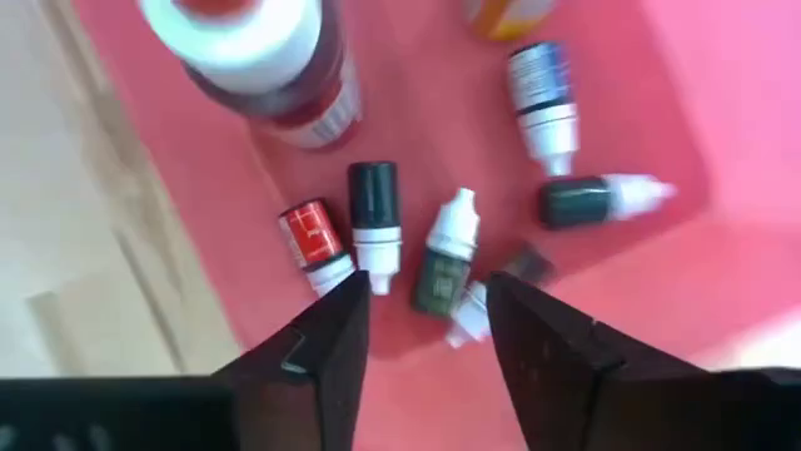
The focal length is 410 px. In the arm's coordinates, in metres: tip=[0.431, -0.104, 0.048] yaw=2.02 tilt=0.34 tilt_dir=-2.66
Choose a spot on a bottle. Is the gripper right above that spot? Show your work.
Bottle: at (454, 231)
Going straight down, the gripper lands at: (428, 271)
Gap right in the image: about 0.010 m
Gap up in the image: about 0.016 m
Image right, in the arm's axes = (cos(yaw), sin(yaw)) = (cos(2.02), sin(2.02)) = (-0.434, 0.901)
Image up, in the arm's axes = (-sin(yaw), cos(yaw)) = (-0.901, -0.434)
Move = gap right * image right + gap up * image up = 0.010 * (-0.434, 0.901) + 0.016 * (-0.901, -0.434) = (-0.019, 0.002) m
Target = tip + move = (0.431, -0.104) + (-0.019, 0.002) = (0.412, -0.102) m
Distance to move = sqrt((-0.019)^2 + 0.002^2) = 0.019 m
Lined up (within 0.02 m)? 0.019 < 0.02, so yes
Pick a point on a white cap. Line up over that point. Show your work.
White cap: at (248, 50)
Going straight down, the gripper lands at: (428, 271)
Gap right in the image: about -0.035 m
Gap up in the image: about 0.048 m
Image right, in the arm's axes = (cos(yaw), sin(yaw)) = (cos(2.02), sin(2.02)) = (-0.434, 0.901)
Image up, in the arm's axes = (-sin(yaw), cos(yaw)) = (-0.901, -0.434)
Move = gap right * image right + gap up * image up = -0.035 * (-0.434, 0.901) + 0.048 * (-0.901, -0.434) = (-0.028, -0.052) m
Target = tip + move = (0.431, -0.104) + (-0.028, -0.052) = (0.403, -0.156) m
Distance to move = sqrt((-0.028)^2 + (-0.052)^2) = 0.059 m
Already lined up (within 0.02 m)? 0.059 >= 0.02, so no
